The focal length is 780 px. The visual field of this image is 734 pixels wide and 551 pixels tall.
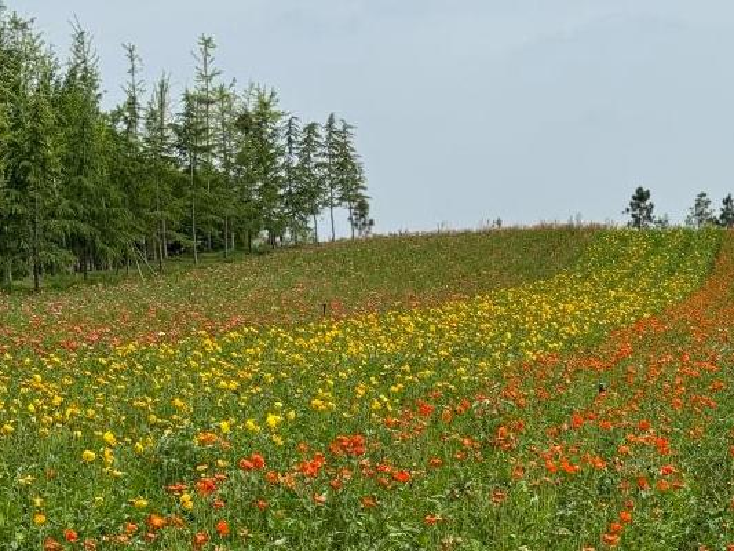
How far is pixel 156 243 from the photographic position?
41.7 meters

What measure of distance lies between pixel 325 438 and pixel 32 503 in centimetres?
324

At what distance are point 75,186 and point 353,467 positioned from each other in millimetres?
28023

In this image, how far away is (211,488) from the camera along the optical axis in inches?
214

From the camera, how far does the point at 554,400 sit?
10410 millimetres

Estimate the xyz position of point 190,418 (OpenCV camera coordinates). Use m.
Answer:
(-1.97, 1.59, 8.72)

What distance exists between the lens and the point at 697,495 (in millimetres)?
6935

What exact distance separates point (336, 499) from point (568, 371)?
685 cm

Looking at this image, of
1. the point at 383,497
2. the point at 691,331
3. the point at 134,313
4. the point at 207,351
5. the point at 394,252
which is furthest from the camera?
the point at 394,252

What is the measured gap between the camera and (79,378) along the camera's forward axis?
35.5ft

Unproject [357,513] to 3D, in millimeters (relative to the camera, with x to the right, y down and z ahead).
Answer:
(-74, 1825, 6011)

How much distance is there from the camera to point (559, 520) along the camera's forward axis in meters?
6.27

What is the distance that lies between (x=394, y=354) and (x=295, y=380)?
105 inches

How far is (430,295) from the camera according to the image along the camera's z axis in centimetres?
2685

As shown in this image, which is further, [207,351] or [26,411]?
[207,351]

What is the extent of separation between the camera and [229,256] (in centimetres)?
4559

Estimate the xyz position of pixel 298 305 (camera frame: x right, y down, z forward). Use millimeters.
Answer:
(-2015, 866, 22882)

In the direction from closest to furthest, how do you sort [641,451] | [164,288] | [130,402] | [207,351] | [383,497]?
1. [383,497]
2. [641,451]
3. [130,402]
4. [207,351]
5. [164,288]

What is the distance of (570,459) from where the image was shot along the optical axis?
7.38 m

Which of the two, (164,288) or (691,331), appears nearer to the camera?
(691,331)

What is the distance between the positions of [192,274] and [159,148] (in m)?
6.11

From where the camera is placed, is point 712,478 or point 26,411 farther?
point 26,411

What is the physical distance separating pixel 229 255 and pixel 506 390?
37726 mm
